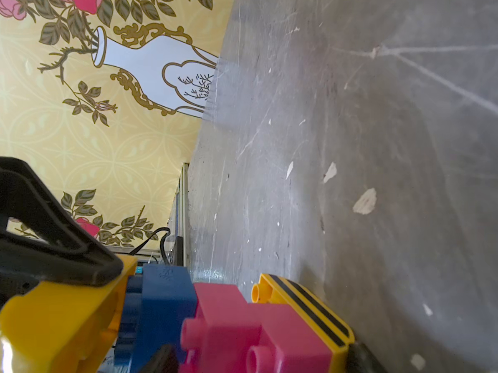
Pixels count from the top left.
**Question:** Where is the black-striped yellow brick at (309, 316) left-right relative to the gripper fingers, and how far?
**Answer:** 0.016 metres to the right

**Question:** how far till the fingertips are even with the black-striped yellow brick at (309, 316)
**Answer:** roughly 0.006 metres

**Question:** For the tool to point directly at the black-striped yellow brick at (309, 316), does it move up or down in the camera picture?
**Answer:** up

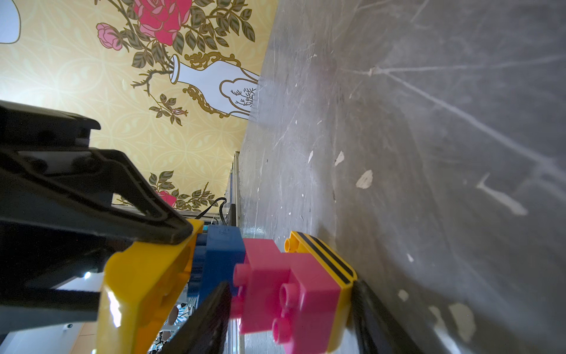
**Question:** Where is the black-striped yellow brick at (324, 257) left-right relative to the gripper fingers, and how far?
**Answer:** 0.019 metres to the right

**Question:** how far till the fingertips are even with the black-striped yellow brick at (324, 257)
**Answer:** roughly 0.021 metres

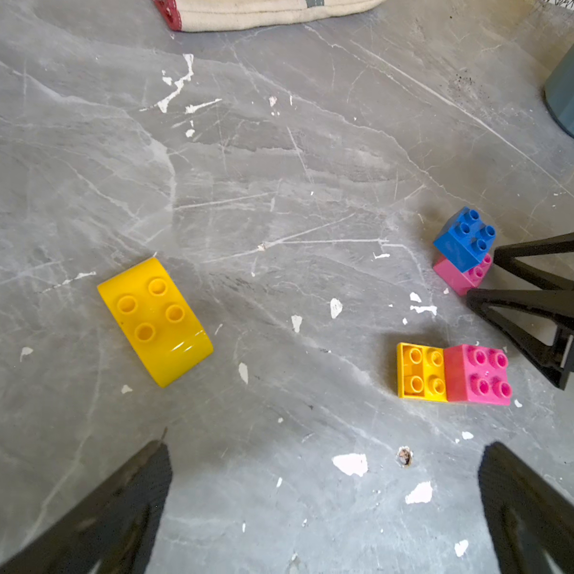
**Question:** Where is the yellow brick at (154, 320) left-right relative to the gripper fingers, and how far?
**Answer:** 0.085 metres to the left

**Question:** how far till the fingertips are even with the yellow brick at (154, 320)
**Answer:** roughly 0.076 metres

